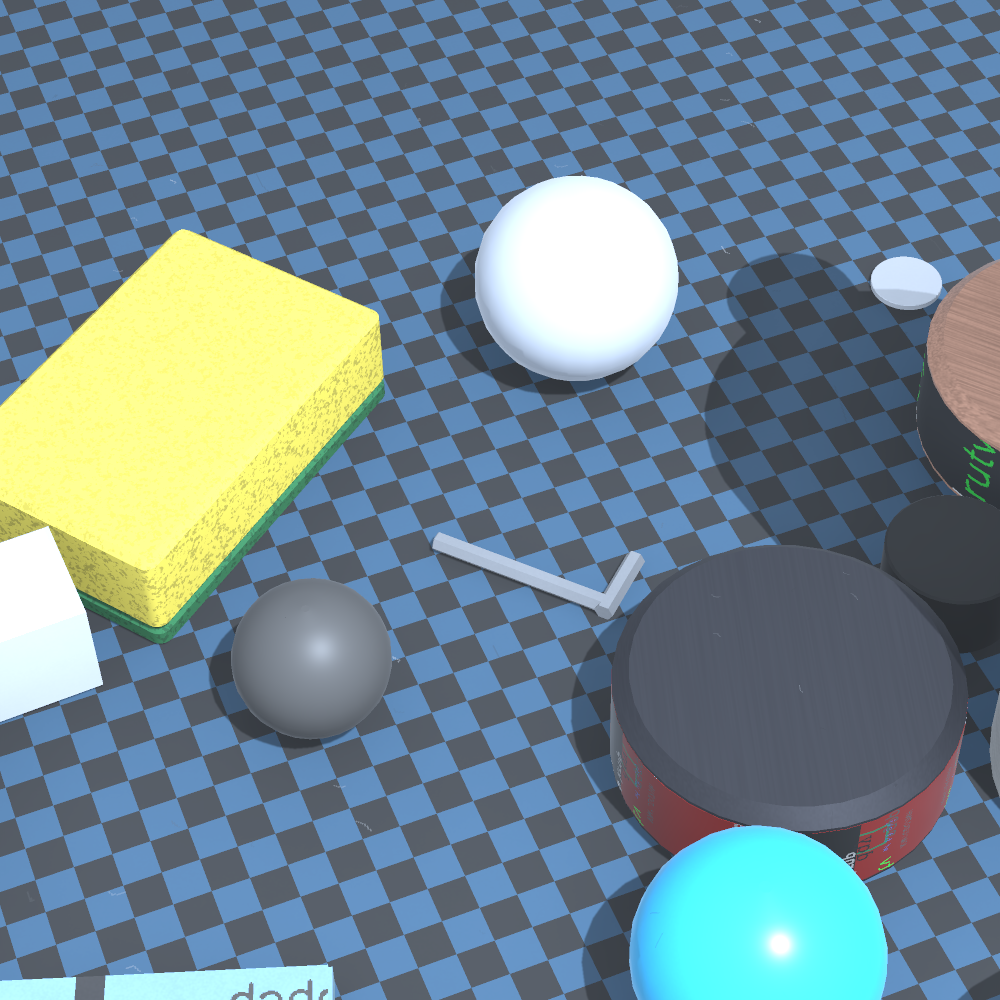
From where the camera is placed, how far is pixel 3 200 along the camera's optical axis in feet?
2.466

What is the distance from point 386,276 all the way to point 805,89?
154mm

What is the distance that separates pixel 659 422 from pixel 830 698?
0.428ft

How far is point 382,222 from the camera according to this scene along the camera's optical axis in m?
0.742

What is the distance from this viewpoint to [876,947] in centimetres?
52.9

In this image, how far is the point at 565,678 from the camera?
62.9 centimetres

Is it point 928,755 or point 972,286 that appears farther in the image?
point 972,286

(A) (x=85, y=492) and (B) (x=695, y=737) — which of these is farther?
(A) (x=85, y=492)

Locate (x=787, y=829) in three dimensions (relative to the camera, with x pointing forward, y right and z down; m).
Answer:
(0.562, 0.066, 0.075)

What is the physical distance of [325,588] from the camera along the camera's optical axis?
0.602 metres

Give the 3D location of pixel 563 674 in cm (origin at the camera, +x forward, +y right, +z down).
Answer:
(63.0, 1.6, 4.5)

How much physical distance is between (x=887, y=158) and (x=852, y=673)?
0.748ft

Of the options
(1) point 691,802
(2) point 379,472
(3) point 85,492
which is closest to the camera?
(1) point 691,802

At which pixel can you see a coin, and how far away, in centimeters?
(906, 283), 71.8 centimeters

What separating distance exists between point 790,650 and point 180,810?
0.154 metres

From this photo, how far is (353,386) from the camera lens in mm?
674

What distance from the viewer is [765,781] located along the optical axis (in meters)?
0.566

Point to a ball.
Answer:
(311, 658)

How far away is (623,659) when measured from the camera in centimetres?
59.1
